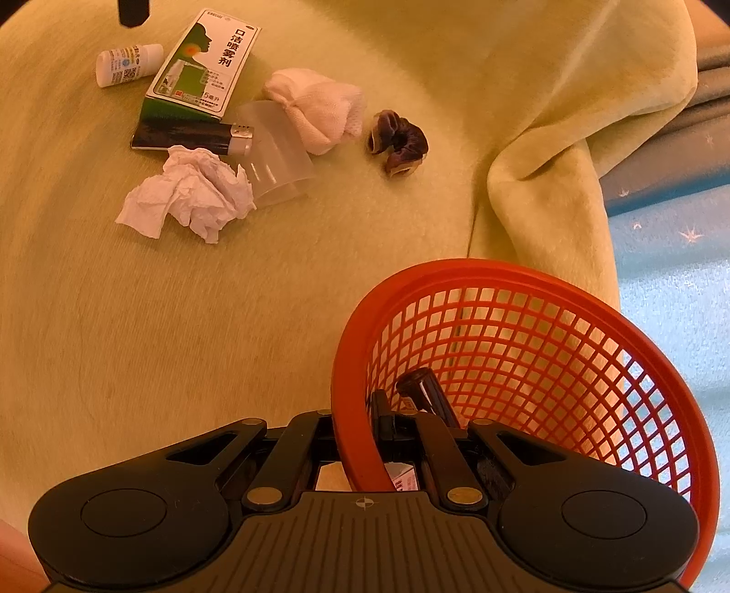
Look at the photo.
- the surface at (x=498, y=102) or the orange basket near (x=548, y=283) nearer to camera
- the orange basket near (x=548, y=283)
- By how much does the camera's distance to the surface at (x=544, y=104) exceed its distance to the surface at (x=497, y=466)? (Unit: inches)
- 9 inches
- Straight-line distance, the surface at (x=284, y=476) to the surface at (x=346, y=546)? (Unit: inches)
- 1 inch
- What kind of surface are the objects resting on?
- They are resting on a yellowish-tan cloth.
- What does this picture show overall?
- A black gripper is at a red-orange mesh basket, with a small green and white box, a little white bottle, crumpled tissue and other small items lying nearby.
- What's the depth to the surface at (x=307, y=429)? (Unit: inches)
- 3 inches
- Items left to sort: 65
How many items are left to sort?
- 65 items
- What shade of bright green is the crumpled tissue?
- It isn't green; it's pale pinkish white.
